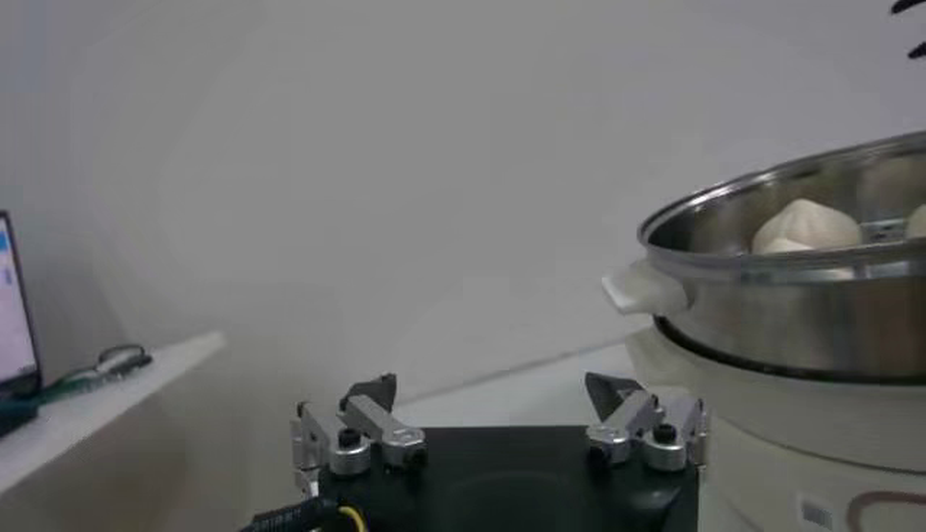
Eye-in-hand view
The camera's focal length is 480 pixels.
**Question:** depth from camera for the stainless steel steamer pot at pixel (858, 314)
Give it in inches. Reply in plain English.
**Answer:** Around 9.0in.

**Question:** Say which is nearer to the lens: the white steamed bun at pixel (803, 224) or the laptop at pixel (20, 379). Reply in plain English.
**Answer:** The white steamed bun, I think.

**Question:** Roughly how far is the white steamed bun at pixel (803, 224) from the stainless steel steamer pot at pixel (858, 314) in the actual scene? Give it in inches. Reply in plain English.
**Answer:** It comes to 7.1in.

